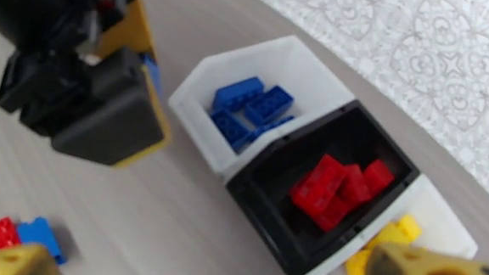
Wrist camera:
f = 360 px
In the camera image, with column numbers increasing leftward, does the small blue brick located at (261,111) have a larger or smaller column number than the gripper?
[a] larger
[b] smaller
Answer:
b
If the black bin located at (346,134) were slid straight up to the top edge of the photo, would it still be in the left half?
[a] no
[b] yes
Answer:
a
